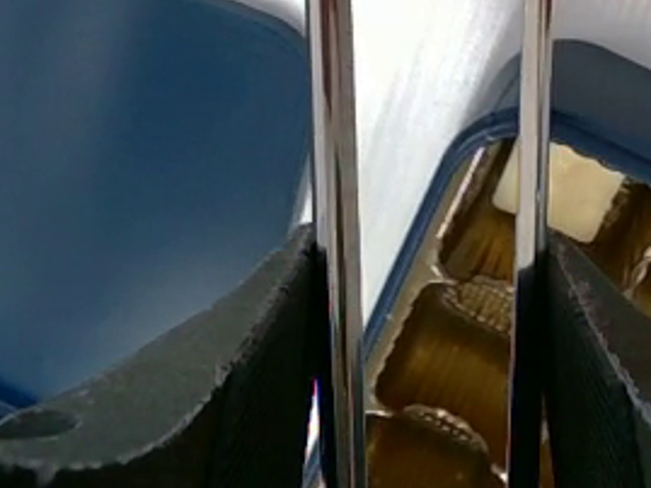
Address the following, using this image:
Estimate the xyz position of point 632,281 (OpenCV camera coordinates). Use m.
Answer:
(0.068, 0.008, 0.205)

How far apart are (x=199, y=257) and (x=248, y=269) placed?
0.053ft

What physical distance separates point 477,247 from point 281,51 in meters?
0.080

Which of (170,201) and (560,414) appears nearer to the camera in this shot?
(560,414)

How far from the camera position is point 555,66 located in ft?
0.670

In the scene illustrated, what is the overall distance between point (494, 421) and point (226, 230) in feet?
0.331

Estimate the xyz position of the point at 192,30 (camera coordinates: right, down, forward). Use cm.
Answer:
(-3.7, -6.0, 26.5)

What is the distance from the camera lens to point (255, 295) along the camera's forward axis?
0.375 ft

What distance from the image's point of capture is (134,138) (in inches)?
11.43

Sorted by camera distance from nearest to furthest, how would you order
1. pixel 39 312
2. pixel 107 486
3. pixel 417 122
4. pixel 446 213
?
1. pixel 107 486
2. pixel 446 213
3. pixel 417 122
4. pixel 39 312

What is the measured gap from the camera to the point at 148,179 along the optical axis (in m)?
0.296

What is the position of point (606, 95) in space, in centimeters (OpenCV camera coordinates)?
(6.0, -3.2, 19.7)

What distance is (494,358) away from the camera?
0.877 feet

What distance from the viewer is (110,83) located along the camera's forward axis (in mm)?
284

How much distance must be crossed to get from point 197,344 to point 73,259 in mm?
234

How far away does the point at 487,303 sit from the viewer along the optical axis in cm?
26.8

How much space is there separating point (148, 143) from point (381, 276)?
0.080 meters

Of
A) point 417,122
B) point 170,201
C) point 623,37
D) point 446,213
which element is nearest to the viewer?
point 446,213

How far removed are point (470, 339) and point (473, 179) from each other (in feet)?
0.264

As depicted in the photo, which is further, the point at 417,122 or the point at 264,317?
the point at 417,122

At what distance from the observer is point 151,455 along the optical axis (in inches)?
2.49

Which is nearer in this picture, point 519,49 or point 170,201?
point 519,49

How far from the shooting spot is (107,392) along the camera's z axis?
8.8cm
